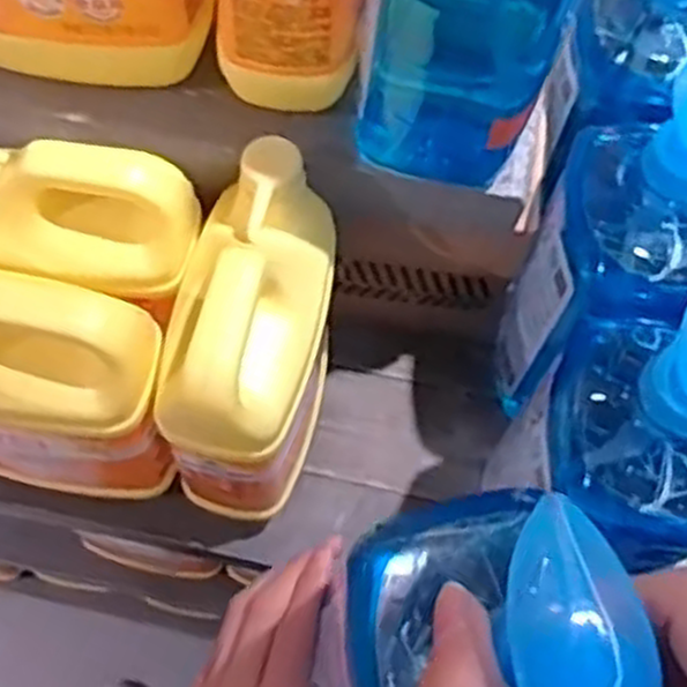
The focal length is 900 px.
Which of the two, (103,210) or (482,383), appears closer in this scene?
(103,210)

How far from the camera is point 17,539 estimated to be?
1018mm

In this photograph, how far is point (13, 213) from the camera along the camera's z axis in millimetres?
442

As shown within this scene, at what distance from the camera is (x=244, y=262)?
0.402 metres

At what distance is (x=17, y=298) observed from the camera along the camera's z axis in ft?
1.287

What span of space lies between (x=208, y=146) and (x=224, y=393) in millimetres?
152

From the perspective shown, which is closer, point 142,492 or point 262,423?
point 262,423

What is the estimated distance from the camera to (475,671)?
213mm

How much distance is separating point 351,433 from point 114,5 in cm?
32.1

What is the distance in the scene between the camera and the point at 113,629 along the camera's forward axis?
4.765 feet

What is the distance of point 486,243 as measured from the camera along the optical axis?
0.516 m

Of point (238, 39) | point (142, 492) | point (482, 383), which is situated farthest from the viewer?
point (482, 383)

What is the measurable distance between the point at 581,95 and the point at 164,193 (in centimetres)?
24.6

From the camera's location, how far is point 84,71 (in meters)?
0.472

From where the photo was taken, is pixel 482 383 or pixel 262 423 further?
pixel 482 383

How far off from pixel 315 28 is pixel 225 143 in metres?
0.096

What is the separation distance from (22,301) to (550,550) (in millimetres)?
269

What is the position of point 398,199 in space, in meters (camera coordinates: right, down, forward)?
(0.029, -0.078, 0.486)

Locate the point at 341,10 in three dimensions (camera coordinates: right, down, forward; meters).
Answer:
(-0.001, -0.147, 0.395)

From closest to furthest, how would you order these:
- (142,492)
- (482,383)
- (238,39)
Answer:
1. (238,39)
2. (142,492)
3. (482,383)

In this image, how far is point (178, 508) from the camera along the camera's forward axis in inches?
22.71

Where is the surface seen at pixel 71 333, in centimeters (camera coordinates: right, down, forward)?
(-12.3, -0.5, 39.8)

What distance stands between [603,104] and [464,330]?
0.185 m
